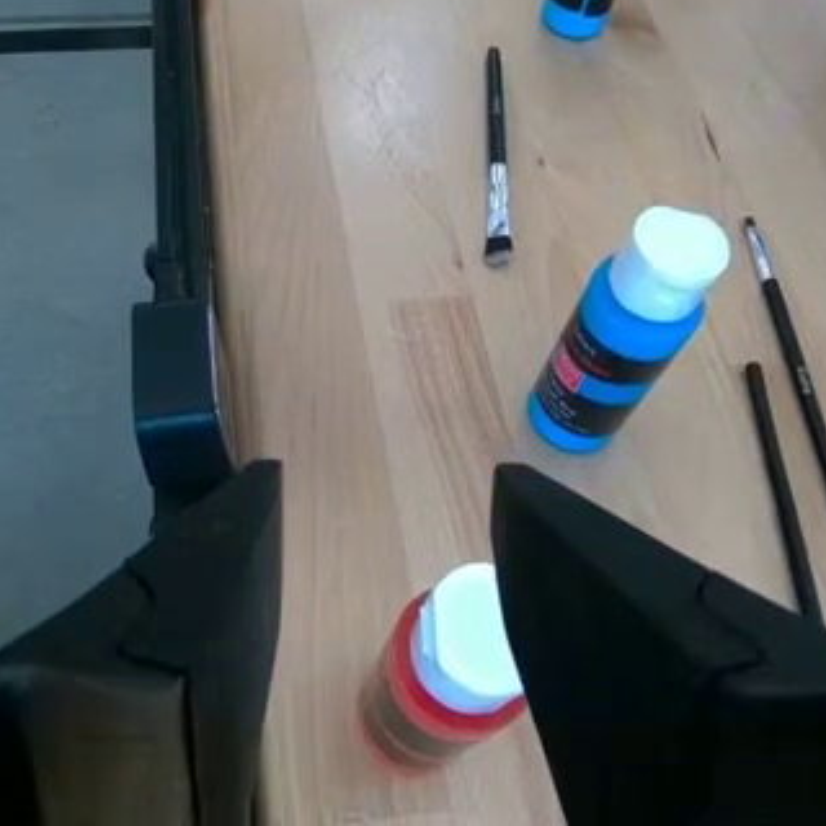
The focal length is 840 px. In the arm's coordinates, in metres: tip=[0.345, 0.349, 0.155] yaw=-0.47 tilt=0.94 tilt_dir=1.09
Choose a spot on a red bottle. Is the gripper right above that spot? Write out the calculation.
Red bottle: pixel (450, 662)
Spot straight below the gripper: (347, 728)
Gap right in the image ≈ 0.016 m
Gap up in the image ≈ -0.004 m
Image right, in the arm's axes = (cos(yaw), sin(yaw)) = (cos(-0.47), sin(-0.47)) = (0.892, -0.453)
Image up, in the arm's axes = (-sin(yaw), cos(yaw)) = (0.453, 0.892)
Move = gap right * image right + gap up * image up = 0.016 * (0.892, -0.453) + (-0.004) * (0.453, 0.892) = (0.012, -0.011) m
New position = tip + move = (0.345, 0.349) + (0.012, -0.011) = (0.357, 0.338) m
Length of the move = sqrt(0.012^2 + (-0.011)^2) = 0.016 m
Lined up (within 0.02 m)? 0.016 < 0.02, so yes
